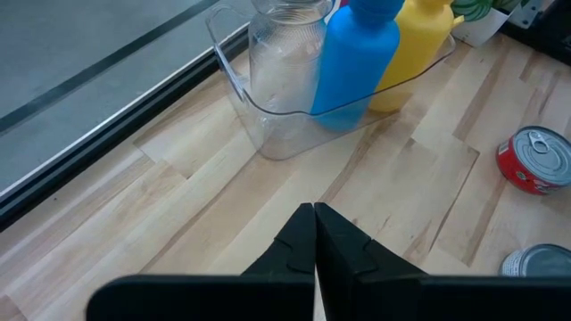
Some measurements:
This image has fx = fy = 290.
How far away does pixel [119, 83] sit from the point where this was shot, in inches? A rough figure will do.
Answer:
56 inches from the camera.
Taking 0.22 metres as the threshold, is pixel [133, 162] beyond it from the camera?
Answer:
Yes.
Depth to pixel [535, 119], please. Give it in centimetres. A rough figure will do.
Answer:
Around 42 centimetres.
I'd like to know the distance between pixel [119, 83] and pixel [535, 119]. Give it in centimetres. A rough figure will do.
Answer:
~159 centimetres
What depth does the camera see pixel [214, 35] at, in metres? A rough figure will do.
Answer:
About 0.31 metres from the camera.
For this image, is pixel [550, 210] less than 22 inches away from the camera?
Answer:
Yes.
